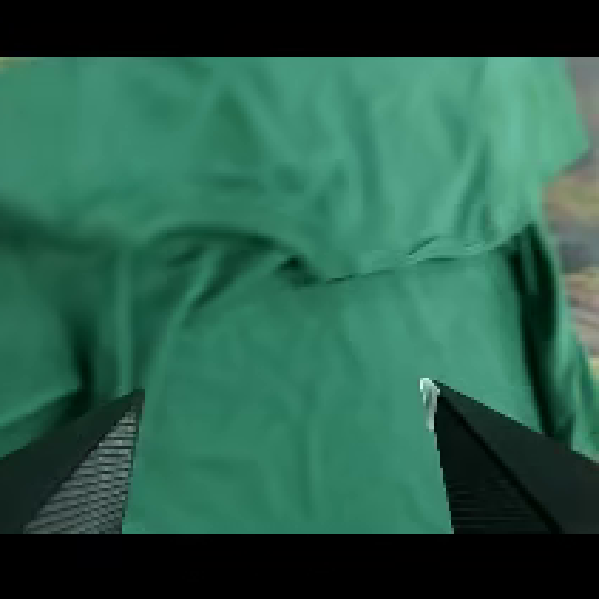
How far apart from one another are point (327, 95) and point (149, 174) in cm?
13.7

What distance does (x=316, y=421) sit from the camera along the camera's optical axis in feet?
1.43

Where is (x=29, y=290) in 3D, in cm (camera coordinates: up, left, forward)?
(0.4, 12.8, 32.2)

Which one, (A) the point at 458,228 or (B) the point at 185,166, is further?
(A) the point at 458,228

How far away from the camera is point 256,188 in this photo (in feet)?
1.30

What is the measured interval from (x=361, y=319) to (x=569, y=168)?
0.28 m

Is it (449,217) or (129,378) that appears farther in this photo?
(449,217)

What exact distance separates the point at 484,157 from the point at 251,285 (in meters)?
0.24

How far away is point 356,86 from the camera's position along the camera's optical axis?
0.45 meters

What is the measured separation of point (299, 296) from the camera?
0.42 meters

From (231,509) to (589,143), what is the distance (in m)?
0.46

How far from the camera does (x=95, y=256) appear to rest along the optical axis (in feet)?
1.11

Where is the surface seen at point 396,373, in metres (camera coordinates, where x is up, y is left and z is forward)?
(-0.052, -0.067, 0.479)

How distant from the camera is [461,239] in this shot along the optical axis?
1.696 ft

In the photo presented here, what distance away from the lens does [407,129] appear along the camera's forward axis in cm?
47.6

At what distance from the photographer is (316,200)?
42.7 cm

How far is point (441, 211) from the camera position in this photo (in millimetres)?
507

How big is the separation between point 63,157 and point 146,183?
44mm

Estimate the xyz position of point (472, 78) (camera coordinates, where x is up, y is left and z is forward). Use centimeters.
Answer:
(16.7, -13.1, 51.9)

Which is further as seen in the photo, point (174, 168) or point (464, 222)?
point (464, 222)

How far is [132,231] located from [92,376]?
0.250 feet
